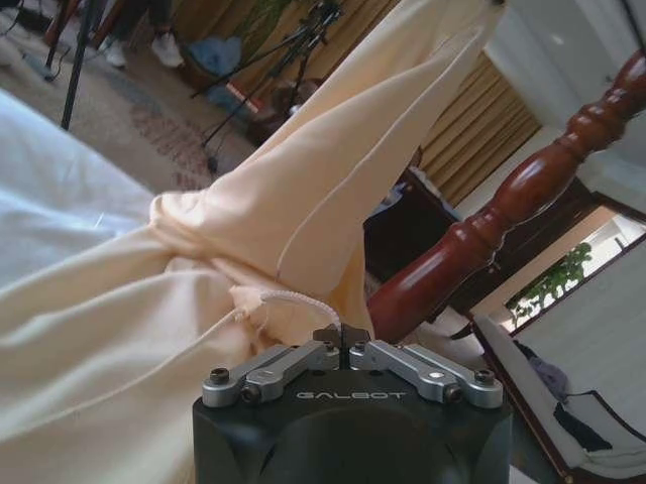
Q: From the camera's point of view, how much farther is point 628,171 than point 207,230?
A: 3.88 m.
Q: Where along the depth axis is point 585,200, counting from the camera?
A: Looks like 4.41 m.
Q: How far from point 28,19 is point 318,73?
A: It comes to 2.75 m.
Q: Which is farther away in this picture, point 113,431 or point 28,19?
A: Point 28,19 is farther.
